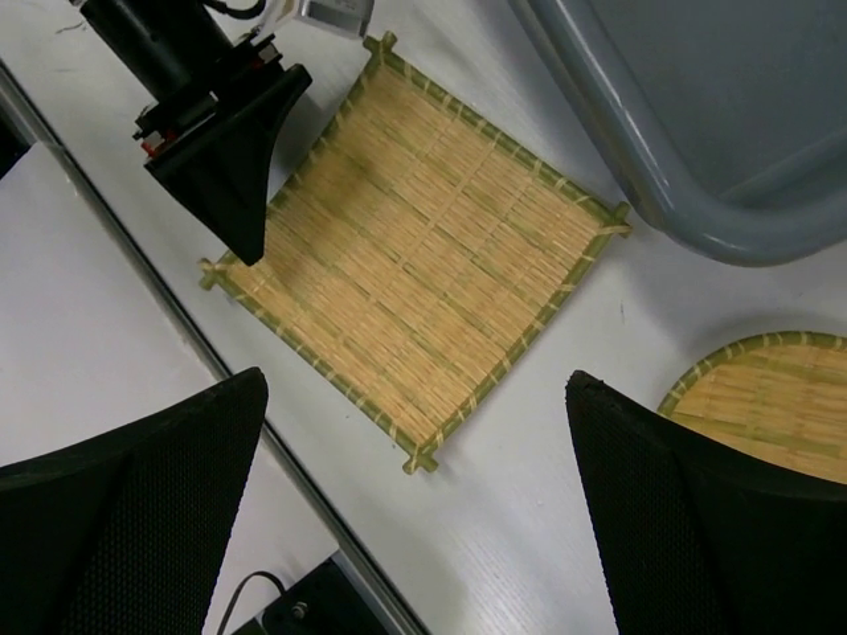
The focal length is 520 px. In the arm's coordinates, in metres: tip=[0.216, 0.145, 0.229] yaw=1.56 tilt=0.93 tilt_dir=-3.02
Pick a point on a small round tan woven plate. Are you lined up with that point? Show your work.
Small round tan woven plate: at (765, 396)
Going straight down, the gripper lands at: (481, 357)
Offset right in the picture: about 0.175 m
Offset up in the picture: about -0.021 m
Picture right, in the arm's axes = (cos(yaw), sin(yaw)) = (cos(1.56), sin(1.56)) = (0.011, 1.000)
Picture up, in the arm's axes = (-sin(yaw), cos(yaw)) = (-1.000, 0.011)
Move = offset right * picture right + offset up * picture up = 0.175 * (0.011, 1.000) + (-0.021) * (-1.000, 0.011) = (0.023, 0.175) m
Target = tip + move = (0.216, 0.145) + (0.023, 0.175) = (0.239, 0.320) m
Distance to move = sqrt(0.023^2 + 0.175^2) = 0.177 m
Lined up (within 0.02 m)? 0.177 >= 0.02, so no
